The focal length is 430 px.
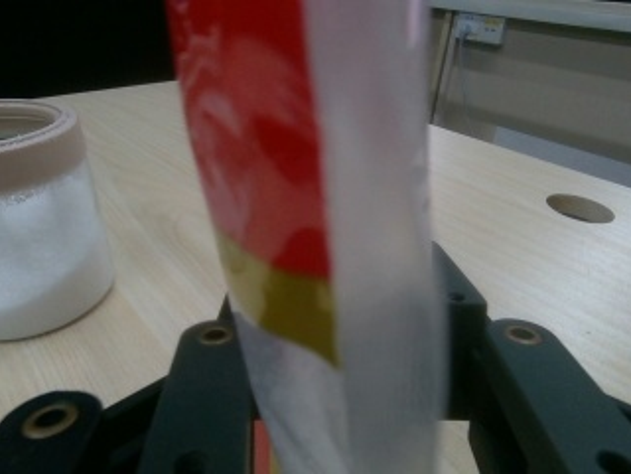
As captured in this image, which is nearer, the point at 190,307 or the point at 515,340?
the point at 515,340

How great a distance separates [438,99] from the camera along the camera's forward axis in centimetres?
155.2

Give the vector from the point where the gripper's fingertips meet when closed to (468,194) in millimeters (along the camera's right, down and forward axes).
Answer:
(122, -42, 248)

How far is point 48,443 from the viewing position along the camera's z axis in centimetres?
5.3

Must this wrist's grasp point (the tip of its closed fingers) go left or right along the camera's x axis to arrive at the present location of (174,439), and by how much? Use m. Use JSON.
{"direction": "left", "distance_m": 0.023}

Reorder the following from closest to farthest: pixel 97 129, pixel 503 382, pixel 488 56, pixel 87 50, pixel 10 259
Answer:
pixel 503 382 → pixel 10 259 → pixel 97 129 → pixel 87 50 → pixel 488 56

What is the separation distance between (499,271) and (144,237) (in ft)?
0.743

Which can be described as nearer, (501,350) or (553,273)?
(501,350)

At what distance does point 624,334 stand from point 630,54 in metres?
1.195

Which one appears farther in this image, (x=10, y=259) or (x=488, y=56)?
(x=488, y=56)

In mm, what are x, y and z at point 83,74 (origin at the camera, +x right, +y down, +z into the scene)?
(-390, -274, 706)

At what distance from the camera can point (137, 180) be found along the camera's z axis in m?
0.350

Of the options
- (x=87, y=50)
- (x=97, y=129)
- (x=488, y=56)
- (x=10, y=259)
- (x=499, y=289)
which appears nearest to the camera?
(x=10, y=259)

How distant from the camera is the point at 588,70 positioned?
1.177 meters

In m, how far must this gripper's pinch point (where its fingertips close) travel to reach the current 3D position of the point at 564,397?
0.062

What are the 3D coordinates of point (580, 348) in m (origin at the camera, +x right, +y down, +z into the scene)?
(0.131, 0.055, 0.215)

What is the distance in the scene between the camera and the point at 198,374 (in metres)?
0.066

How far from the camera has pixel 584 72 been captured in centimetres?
118.8

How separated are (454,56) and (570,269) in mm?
1366

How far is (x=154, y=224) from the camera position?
0.961ft

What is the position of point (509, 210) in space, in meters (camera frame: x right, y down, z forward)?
(0.152, -0.021, 0.339)

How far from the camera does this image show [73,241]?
0.639 feet

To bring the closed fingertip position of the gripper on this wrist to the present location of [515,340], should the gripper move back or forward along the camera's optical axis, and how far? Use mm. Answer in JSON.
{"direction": "back", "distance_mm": 39}

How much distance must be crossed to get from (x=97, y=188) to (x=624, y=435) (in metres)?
0.357

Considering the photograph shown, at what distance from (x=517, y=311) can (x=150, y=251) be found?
217 mm

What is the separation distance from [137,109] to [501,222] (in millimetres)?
432

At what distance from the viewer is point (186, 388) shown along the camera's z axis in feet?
0.206
